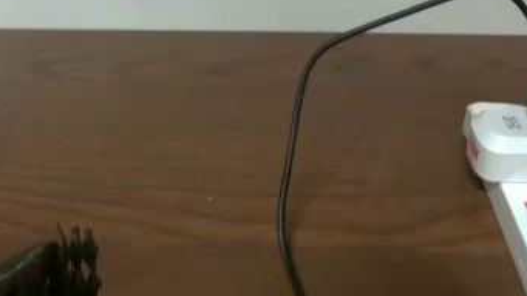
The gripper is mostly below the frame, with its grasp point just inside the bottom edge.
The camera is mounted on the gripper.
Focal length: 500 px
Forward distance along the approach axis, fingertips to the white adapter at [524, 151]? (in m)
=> 0.212 m or so.
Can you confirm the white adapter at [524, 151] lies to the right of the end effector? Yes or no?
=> yes
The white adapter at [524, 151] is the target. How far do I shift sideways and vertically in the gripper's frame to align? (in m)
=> Move 0.137 m to the right and 0.093 m down.
